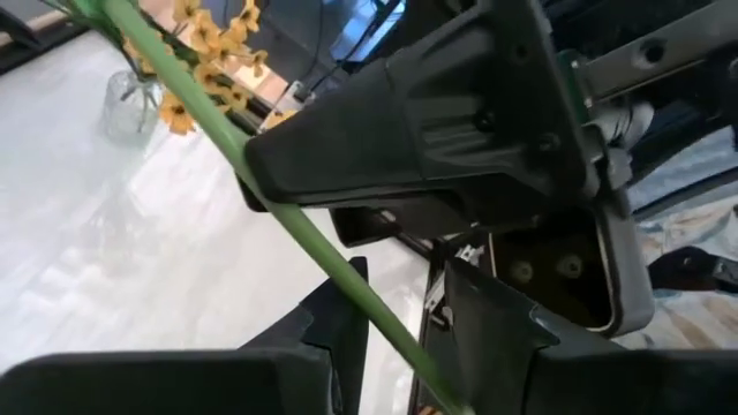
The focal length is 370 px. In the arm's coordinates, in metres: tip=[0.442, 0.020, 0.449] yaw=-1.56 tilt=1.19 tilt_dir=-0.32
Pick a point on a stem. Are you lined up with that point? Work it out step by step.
Stem: pixel (311, 236)
Spot straight below the gripper: below the picture
Gap right in the picture ~ -0.036 m
Gap up in the picture ~ -0.007 m, after correcting for the viewing angle (in raw pixels, the point is above the landing spot)
Picture right, in the arm's axes = (cos(yaw), sin(yaw)) = (cos(-1.56), sin(-1.56)) = (0.011, -1.000)
Picture up, in the arm's axes = (-sin(yaw), cos(yaw)) = (1.000, 0.011)
Move = gap right * picture right + gap up * picture up = -0.036 * (0.011, -1.000) + (-0.007) * (1.000, 0.011) = (-0.007, 0.036) m
Target = tip + move = (0.442, 0.020) + (-0.007, 0.036) = (0.435, 0.056) m
Length of the move = sqrt((-0.007)**2 + 0.036**2) = 0.037 m
Lined up (within 0.02 m)? 0.037 >= 0.02, so no
